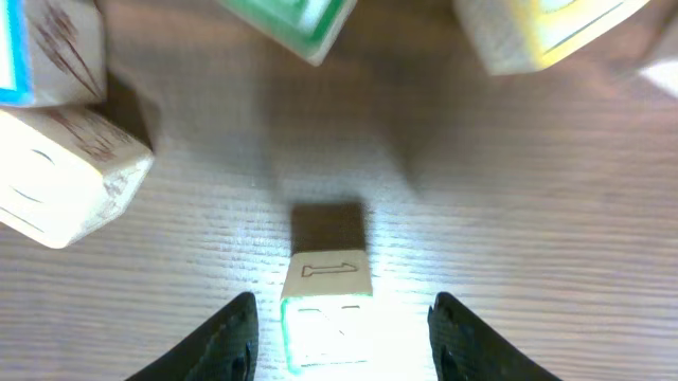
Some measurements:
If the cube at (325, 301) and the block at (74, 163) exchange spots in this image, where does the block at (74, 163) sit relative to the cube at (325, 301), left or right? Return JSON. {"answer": "right"}
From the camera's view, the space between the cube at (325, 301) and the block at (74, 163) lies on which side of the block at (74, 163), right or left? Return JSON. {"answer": "right"}
